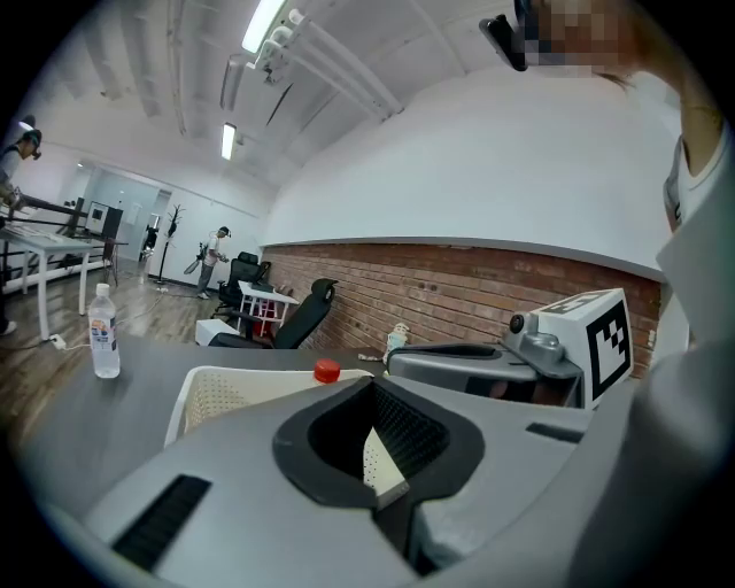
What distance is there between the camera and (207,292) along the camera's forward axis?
10.500 feet

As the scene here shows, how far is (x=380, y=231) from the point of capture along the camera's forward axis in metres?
1.042

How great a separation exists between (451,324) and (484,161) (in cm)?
83.9

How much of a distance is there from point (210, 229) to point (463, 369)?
5108 millimetres

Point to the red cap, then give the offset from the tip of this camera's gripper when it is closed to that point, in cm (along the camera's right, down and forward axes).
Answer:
[329, 370], offset (-5.5, 4.1, 8.5)

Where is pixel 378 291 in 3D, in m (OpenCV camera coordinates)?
(0.064, -0.002, 1.139)

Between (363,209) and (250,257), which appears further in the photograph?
(250,257)

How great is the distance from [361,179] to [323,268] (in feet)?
2.917

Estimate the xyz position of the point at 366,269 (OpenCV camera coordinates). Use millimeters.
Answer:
(-12, -161, 1256)

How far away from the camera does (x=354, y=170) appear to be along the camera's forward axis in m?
1.452

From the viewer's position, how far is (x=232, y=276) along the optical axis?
2.411 m

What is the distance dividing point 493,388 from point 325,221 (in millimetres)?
1742

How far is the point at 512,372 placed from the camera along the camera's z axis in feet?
0.275

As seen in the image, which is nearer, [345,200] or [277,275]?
[345,200]

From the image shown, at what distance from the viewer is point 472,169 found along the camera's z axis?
2.272 feet

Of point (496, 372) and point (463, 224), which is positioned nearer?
point (496, 372)

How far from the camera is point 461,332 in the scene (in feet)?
2.446

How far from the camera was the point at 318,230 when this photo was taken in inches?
64.38
